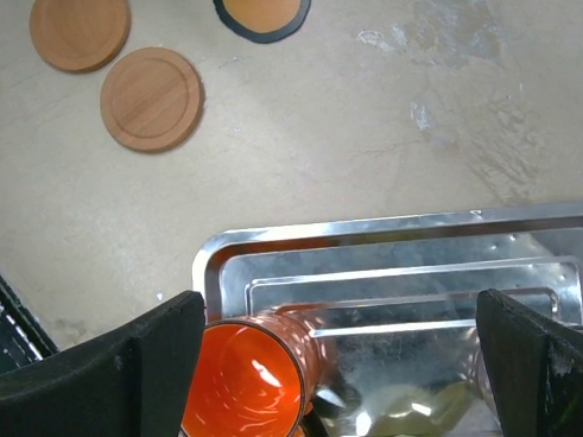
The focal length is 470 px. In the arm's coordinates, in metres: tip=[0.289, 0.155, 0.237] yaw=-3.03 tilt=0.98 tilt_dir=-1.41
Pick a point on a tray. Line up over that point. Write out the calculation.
Tray: at (386, 289)
Where the gripper would land: (366, 293)
Offset right in the image: about 0.016 m
Offset up in the image: about 0.003 m
Image right, in the arm's axes = (cos(yaw), sin(yaw)) = (cos(-3.03), sin(-3.03)) = (-0.994, -0.111)
Image up, in the arm's axes = (-sin(yaw), cos(yaw)) = (0.111, -0.994)
Move = offset right * image right + offset up * image up = 0.016 * (-0.994, -0.111) + 0.003 * (0.111, -0.994) = (-0.016, -0.005) m
Goal = tip + move = (0.289, 0.155) + (-0.016, -0.005) = (0.273, 0.150) m
Distance to move = sqrt((-0.016)^2 + (-0.005)^2) = 0.017 m
Lined up before the move (within 0.02 m)? 0.017 < 0.02, so yes
